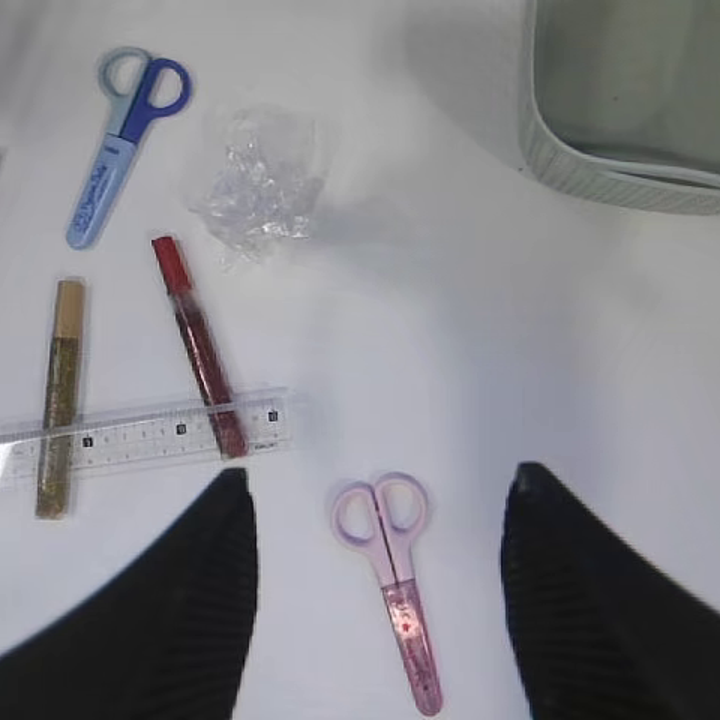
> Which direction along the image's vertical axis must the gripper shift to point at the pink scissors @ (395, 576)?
down
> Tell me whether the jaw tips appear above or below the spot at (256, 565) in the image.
above
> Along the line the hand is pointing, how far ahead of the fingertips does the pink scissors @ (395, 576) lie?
204 millimeters
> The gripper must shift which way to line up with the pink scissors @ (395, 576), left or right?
right
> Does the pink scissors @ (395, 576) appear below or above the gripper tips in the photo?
below
